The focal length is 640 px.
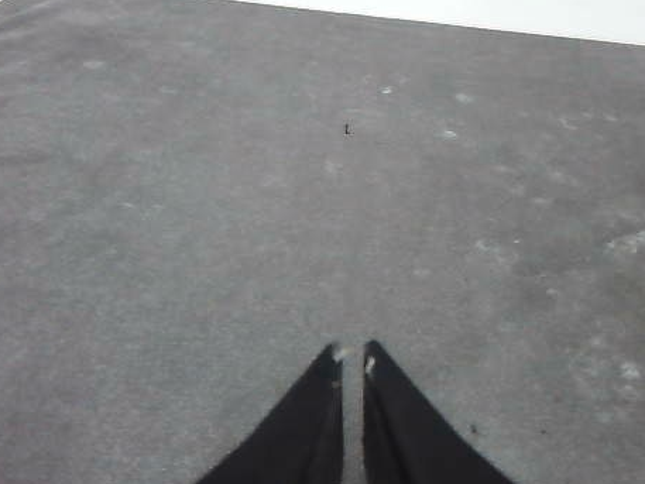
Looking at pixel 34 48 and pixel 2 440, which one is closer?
pixel 2 440

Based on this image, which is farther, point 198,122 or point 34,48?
point 34,48

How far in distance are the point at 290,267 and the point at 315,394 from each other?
0.231m

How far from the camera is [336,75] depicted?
1.791 ft

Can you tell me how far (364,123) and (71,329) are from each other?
26.5 centimetres

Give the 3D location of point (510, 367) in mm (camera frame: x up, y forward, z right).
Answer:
(-56, 286, 84)

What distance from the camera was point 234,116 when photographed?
467mm

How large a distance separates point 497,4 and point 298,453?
0.680 metres

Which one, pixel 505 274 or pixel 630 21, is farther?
pixel 630 21

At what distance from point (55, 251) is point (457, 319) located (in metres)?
0.203

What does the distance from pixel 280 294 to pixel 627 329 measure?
0.171m

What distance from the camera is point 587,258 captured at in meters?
0.355

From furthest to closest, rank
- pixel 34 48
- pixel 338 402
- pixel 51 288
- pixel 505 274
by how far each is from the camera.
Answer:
pixel 34 48, pixel 505 274, pixel 51 288, pixel 338 402

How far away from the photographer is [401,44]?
2.048 feet

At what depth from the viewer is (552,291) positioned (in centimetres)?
33.1

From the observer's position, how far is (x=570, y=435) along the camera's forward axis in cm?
25.9

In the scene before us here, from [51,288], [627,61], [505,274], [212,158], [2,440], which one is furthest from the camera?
[627,61]

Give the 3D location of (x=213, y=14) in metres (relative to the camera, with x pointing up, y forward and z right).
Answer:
(0.233, 0.653, -0.111)

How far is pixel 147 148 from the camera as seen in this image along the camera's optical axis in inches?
16.52

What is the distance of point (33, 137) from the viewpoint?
42.2 centimetres

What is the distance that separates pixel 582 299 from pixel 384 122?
21.3 cm

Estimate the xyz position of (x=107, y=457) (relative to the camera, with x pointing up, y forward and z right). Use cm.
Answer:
(-7.7, 23.9, -7.6)

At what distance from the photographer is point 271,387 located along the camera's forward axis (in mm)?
268
